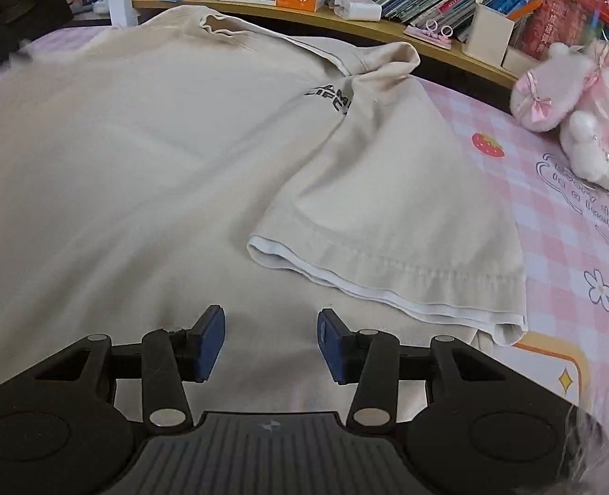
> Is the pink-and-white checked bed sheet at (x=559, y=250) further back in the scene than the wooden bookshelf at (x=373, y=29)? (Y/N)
N
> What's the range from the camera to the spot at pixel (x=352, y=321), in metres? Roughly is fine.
It's 0.17m away.
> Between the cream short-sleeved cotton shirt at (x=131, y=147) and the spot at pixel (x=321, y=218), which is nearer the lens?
The spot at pixel (x=321, y=218), I think.
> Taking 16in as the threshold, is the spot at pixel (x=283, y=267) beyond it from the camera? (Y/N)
N
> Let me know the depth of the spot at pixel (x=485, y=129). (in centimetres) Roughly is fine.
Its depth is about 32cm.
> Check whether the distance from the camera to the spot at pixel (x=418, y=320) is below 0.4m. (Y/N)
Y
